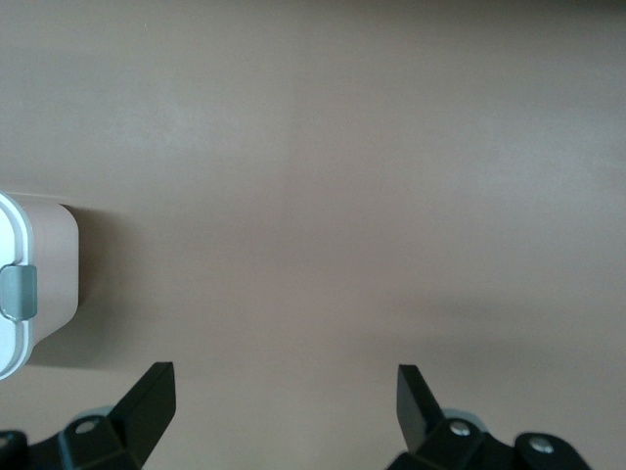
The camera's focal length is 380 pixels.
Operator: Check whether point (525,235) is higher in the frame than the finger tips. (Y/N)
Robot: Y.
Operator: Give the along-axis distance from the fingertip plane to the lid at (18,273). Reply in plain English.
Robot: The approach-axis offset between the TCP and the lid at (18,273) is 266mm.
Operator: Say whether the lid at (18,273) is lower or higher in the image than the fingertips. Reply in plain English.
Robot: In the image, the lid at (18,273) appears higher than the fingertips.
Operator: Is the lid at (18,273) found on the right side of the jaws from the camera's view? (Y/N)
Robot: N
